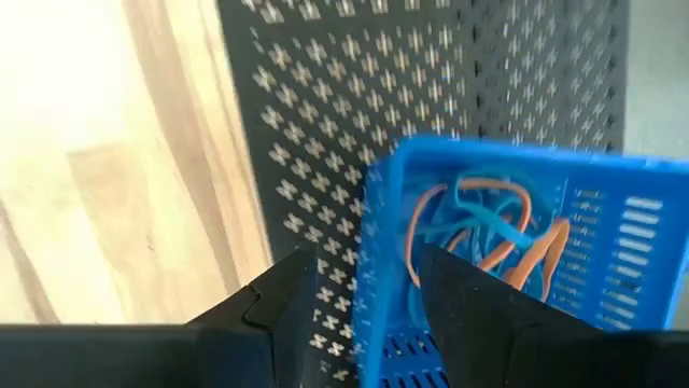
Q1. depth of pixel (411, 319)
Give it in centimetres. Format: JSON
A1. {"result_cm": 19.3}

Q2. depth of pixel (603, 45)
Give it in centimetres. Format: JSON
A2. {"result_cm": 18.4}

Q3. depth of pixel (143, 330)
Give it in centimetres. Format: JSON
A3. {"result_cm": 3.4}

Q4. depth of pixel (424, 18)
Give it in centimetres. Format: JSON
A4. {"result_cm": 15.7}

